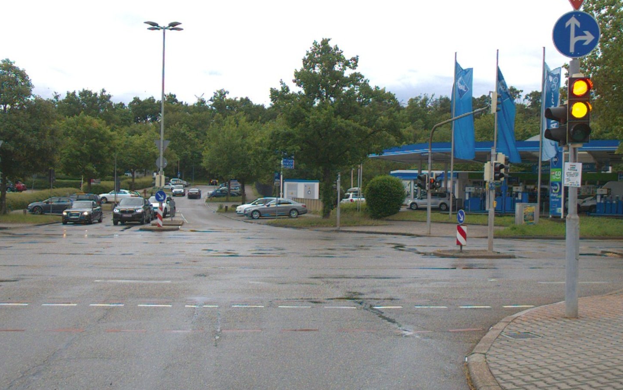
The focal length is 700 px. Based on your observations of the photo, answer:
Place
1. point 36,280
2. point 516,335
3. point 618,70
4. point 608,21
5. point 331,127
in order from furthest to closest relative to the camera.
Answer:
point 331,127 > point 618,70 > point 36,280 > point 608,21 > point 516,335

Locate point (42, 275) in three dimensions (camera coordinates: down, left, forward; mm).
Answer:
(1556, 5454, 13957)

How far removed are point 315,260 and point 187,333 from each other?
11095 mm

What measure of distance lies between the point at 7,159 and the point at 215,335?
39.4 m

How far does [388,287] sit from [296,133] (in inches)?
1177

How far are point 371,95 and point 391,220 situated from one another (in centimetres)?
805

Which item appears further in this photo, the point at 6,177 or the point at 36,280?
the point at 6,177

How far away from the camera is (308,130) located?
42.7m

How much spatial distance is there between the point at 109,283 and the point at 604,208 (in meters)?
47.6

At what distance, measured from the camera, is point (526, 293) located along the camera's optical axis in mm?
12482

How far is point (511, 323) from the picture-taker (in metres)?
8.93

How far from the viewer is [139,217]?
136 ft

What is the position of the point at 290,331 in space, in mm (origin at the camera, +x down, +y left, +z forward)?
(1567, 258, 8436)

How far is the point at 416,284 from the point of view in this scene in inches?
531

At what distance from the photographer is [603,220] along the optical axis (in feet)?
140

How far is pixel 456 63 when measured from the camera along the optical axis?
4477cm

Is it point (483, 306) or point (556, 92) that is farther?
point (556, 92)

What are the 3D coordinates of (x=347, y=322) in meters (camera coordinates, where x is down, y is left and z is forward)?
(1.58, -0.46, 9.13)

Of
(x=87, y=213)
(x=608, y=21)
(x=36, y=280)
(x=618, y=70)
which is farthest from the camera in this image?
(x=87, y=213)

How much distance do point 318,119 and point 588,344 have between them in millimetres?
34108

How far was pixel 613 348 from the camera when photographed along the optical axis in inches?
283

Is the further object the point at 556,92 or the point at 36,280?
the point at 556,92

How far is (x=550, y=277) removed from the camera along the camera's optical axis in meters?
15.1
